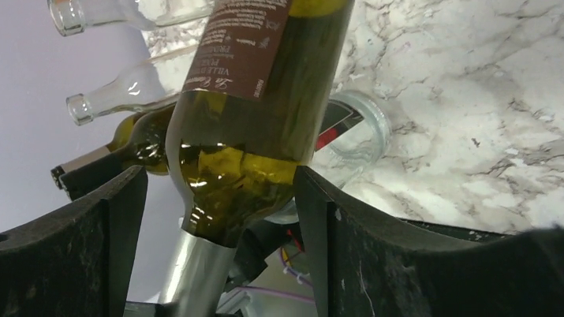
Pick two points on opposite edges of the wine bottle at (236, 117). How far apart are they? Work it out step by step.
True span ≈ 6.4 cm
Opposite edges: (178, 101), (315, 139)
Apparent span = sqrt((315 - 178)^2 + (139 - 101)^2) = 142 px
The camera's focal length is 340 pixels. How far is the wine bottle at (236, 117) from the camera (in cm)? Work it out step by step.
Distance from the camera = focal length * true span / apparent span = 340 * 6.4 / 142 = 15.3 cm
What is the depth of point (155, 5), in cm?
26.7
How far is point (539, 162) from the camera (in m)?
0.271
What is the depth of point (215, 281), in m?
0.150
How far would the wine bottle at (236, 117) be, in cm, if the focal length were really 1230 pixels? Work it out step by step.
Distance from the camera = focal length * true span / apparent span = 1230 * 6.4 / 142 = 55.4 cm
